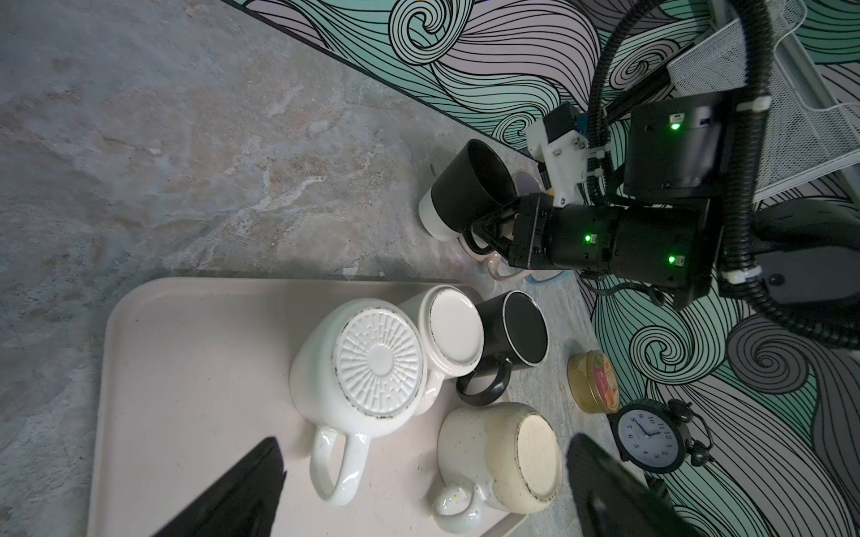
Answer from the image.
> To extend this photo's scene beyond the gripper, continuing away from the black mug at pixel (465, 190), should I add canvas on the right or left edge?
left
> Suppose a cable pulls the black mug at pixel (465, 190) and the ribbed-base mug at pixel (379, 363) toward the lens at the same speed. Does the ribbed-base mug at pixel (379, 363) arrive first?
yes
